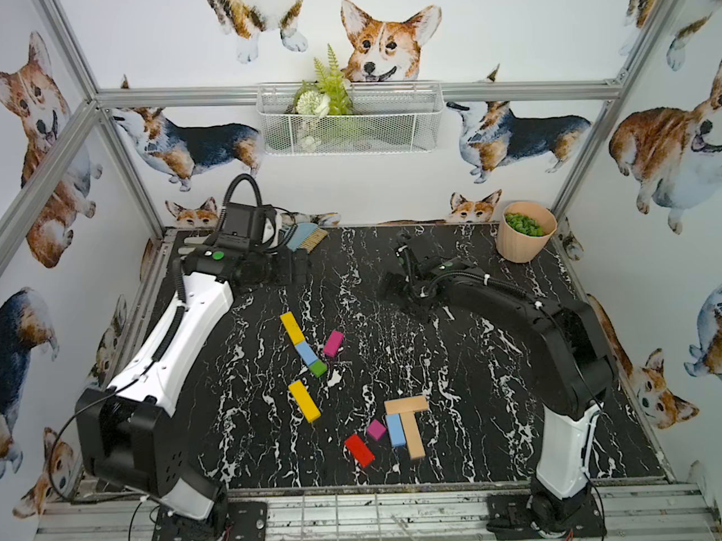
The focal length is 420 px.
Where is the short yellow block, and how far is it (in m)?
(288, 322), 1.026 m
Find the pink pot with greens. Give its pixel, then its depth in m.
(525, 228), 1.074 m
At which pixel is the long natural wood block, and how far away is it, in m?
(403, 405), 0.904 m
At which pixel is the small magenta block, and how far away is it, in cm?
(376, 429), 86.1 cm
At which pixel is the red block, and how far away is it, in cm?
(361, 451), 83.4 cm
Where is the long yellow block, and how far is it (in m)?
(307, 406), 0.892 m
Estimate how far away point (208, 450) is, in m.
0.84
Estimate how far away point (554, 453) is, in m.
0.62
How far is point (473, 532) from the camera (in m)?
0.75
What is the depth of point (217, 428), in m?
0.87
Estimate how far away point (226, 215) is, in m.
0.64
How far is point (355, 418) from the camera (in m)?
0.88
